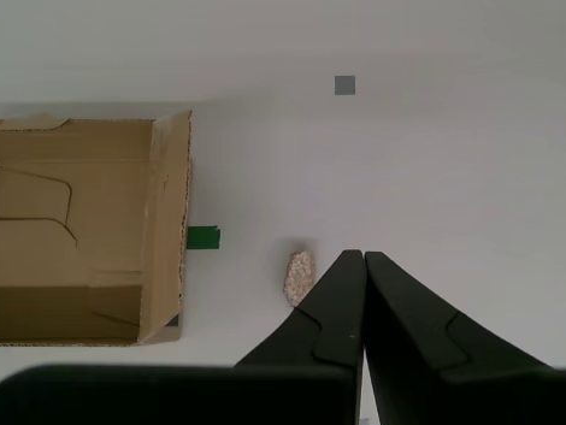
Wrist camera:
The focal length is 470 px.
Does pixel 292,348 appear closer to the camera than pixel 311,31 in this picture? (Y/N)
Y

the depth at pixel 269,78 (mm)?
558 millimeters

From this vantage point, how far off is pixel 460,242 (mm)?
491 millimeters

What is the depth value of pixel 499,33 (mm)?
542 millimeters

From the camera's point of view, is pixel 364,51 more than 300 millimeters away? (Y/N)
Y

